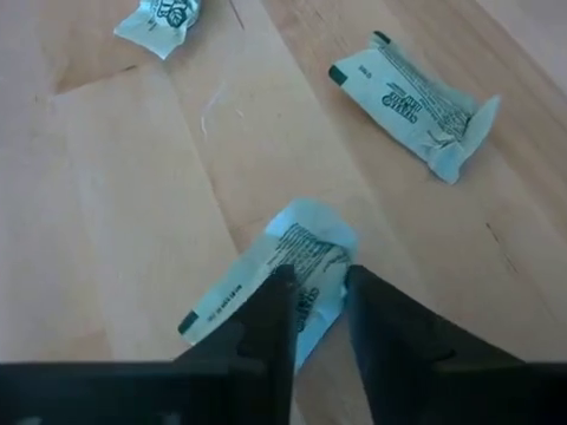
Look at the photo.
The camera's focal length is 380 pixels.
Question: Estimate the true distance between the spot at pixel (430,119) and the spot at pixel (129,237). Report lengths in cm. Digits only.
Answer: 10.3

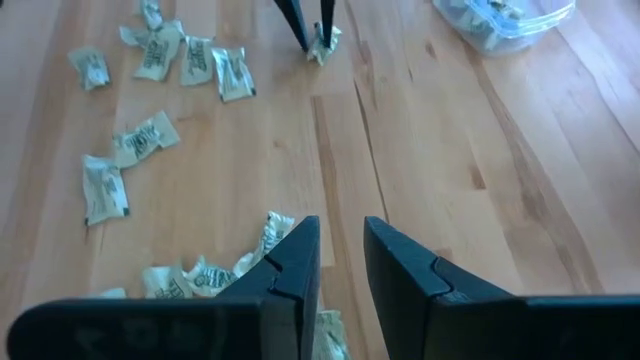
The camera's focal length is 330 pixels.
Question: Estimate the true distance between the spot at pixel (226,170) and the spot at pixel (574,270). Report lengths in cm. Digits only.
Answer: 27.5

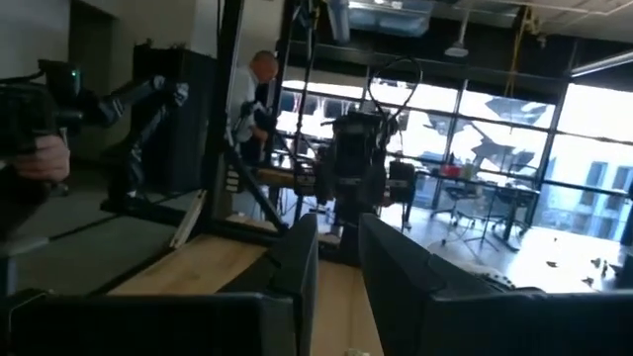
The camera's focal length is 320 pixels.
Question: Estimate the true distance between the spot at pixel (88,242) and the spot at pixel (196,287). Report lengths in cm. Digits only.
Answer: 27.0

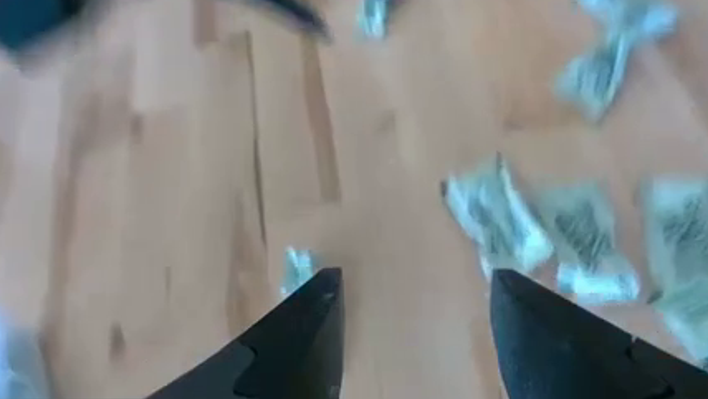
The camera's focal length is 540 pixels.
Question: Estimate the true distance between the spot at pixel (652,235) and the spot at pixel (624,123). Report lengths in cm. Digits only.
Answer: 6.1

